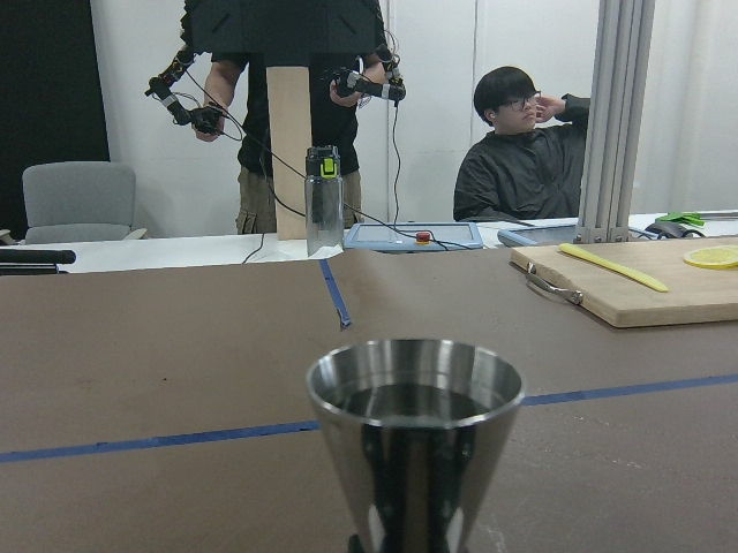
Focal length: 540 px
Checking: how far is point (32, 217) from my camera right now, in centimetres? 212.3 cm.
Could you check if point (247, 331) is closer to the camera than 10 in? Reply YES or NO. NO.
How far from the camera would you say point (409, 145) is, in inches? I'd estimate 103.2 in.
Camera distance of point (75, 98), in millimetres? Maybe 2208 mm.
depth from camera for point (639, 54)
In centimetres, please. 68.3 cm or so.
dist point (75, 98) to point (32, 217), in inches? I'd say 20.6 in.
